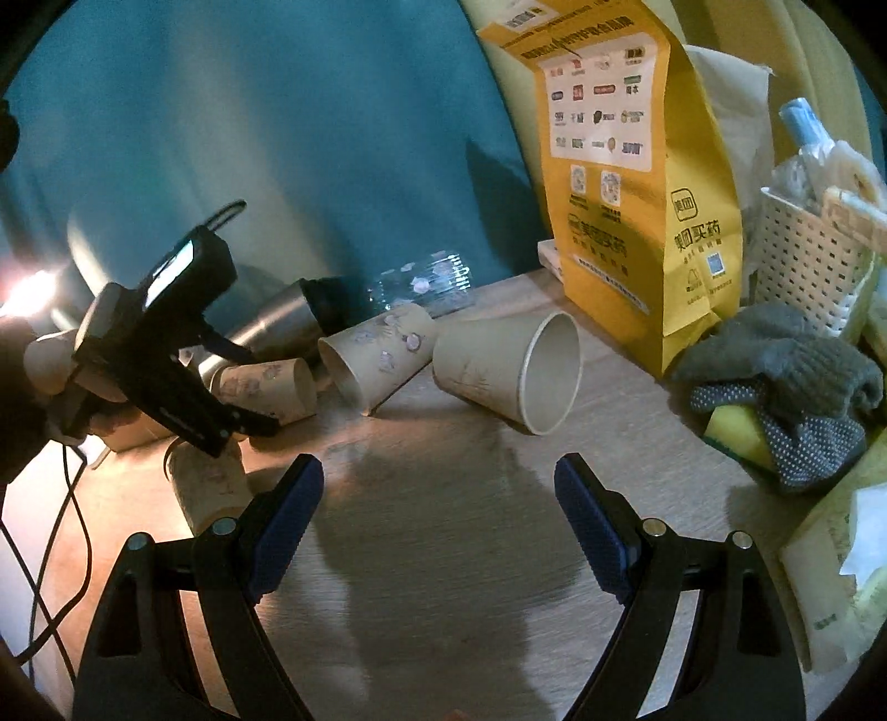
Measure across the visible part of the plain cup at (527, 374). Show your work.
True size ≈ 10.0 cm
Opposite edges: (435, 382), (581, 370)
Apparent size = √((581 - 435)² + (382 - 370)²) = 146 px
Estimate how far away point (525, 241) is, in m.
0.376
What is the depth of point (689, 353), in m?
0.173
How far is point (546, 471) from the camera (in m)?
0.183
